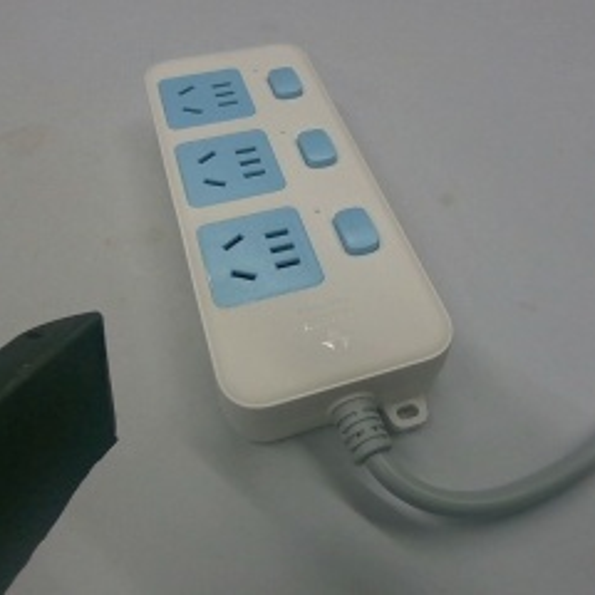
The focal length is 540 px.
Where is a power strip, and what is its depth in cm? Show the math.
Location: (296, 234)
Opposite edges: (223, 405), (405, 240)
Apparent size = sqrt((405 - 223)^2 + (405 - 240)^2) = 246 px
Physical size ≈ 7.7 cm
Distance = focal length * physical size / apparent size = 540 * 7.7 / 246 = 16.9 cm
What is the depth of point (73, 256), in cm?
20.4
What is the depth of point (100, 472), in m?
0.159
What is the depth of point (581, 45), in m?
0.297
